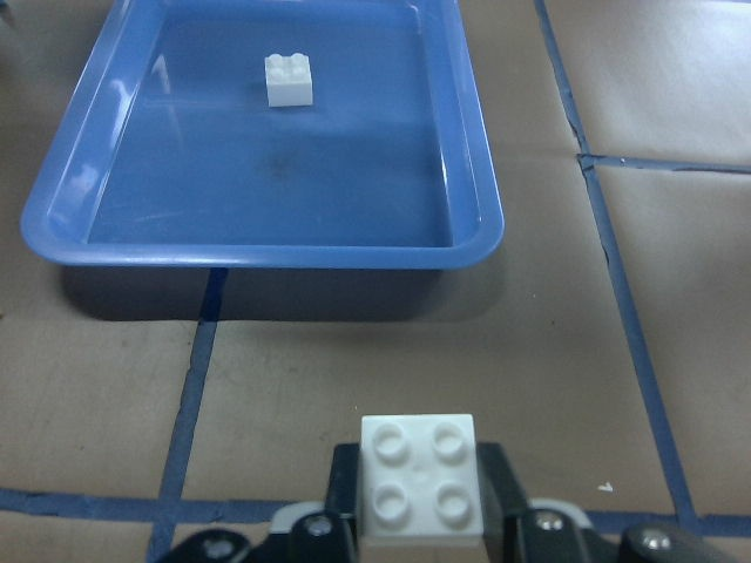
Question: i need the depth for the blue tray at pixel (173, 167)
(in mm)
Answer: It's 358 mm away.

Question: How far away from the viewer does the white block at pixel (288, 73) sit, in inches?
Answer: Its depth is about 15.3 in.

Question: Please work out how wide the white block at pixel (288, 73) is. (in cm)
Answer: Looks like 3.1 cm.

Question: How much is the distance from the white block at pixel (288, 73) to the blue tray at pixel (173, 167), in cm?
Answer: Roughly 10.6 cm.

